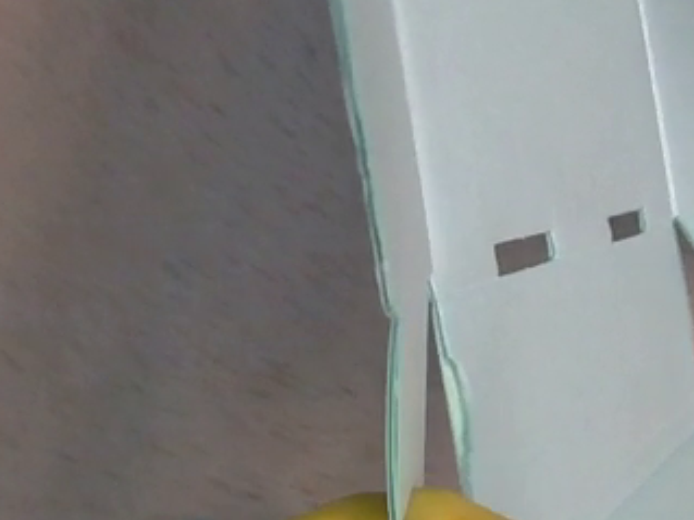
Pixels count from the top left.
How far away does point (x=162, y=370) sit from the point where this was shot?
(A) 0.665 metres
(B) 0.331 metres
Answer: B
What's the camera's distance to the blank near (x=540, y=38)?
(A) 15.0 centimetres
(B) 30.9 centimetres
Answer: A
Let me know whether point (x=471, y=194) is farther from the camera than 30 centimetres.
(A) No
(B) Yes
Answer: A
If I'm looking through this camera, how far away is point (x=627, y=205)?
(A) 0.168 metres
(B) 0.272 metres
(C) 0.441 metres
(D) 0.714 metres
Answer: A
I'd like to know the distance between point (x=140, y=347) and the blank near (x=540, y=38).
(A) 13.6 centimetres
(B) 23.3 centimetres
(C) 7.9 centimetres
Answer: B
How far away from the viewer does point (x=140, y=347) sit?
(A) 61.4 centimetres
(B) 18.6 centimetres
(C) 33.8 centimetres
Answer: C
